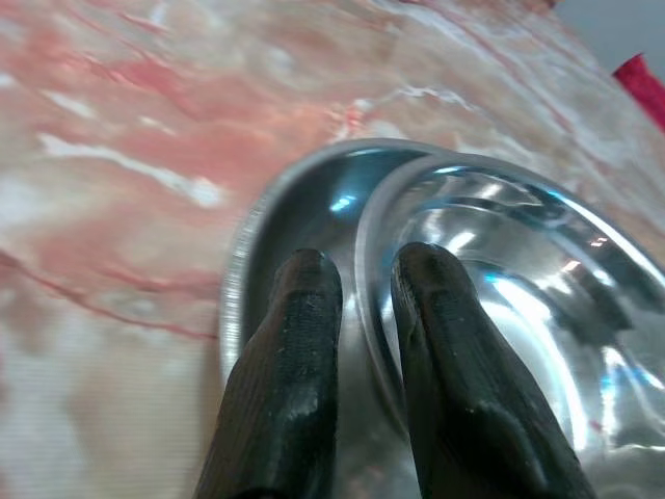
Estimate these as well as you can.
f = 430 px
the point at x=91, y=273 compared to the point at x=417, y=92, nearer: The point at x=91, y=273.
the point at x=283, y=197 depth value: 15 cm.
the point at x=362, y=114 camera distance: 26 cm.
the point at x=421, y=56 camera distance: 35 cm.
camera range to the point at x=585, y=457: 16 cm.
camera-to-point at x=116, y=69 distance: 20 cm.
